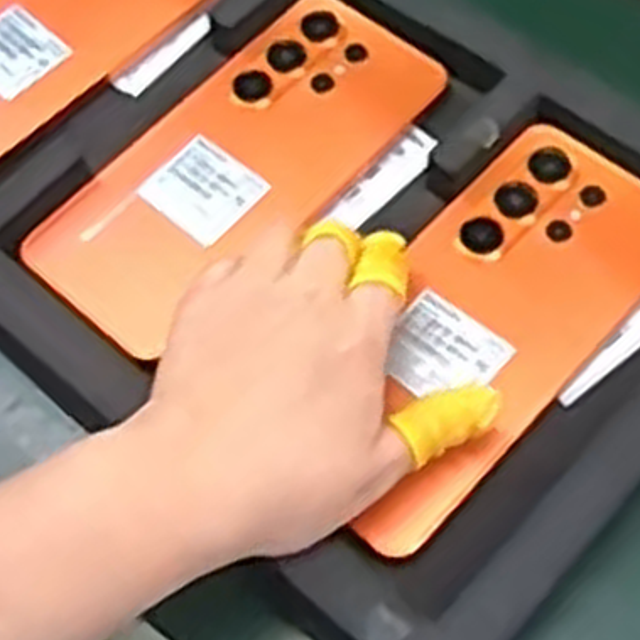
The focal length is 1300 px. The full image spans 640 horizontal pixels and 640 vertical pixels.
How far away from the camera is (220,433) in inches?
15.14

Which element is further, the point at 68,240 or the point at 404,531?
the point at 68,240

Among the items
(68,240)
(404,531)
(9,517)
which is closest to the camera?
(9,517)

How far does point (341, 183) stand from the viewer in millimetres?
499

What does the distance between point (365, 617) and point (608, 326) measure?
0.138m

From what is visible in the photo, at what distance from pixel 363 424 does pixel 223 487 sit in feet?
0.163

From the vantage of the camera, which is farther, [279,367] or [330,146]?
[330,146]

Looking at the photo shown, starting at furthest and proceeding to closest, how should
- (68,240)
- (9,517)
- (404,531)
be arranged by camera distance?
1. (68,240)
2. (404,531)
3. (9,517)

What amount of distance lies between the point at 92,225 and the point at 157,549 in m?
0.157

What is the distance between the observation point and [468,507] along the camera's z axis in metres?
0.433

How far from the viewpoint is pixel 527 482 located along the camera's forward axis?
1.436ft

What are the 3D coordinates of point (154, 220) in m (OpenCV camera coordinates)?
(-0.063, -0.038, 0.494)

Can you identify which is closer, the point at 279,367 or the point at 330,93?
the point at 279,367

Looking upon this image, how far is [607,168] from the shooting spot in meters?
0.484

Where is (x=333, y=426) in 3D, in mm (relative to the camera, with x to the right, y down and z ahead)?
(4, 32, 399)

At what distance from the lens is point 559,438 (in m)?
0.444

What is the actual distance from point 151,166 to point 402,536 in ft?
0.587

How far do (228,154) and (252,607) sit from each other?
0.172 meters

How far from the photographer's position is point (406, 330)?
18.07 inches

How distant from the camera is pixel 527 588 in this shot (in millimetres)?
402

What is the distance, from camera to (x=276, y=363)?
398mm

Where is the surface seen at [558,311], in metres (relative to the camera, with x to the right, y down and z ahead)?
(0.084, -0.003, 0.462)

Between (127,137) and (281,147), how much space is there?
0.206 feet
